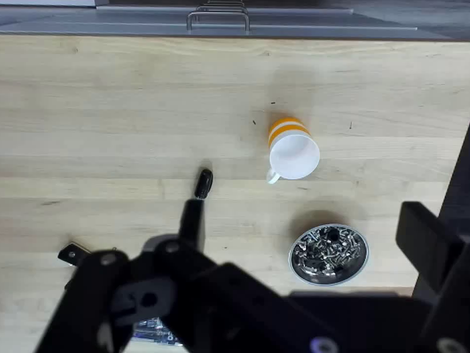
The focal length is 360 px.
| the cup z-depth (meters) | 0.527 |
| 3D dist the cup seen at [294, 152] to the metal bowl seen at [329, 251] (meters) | 0.255 |
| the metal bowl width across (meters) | 0.148 |
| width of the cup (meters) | 0.073 |
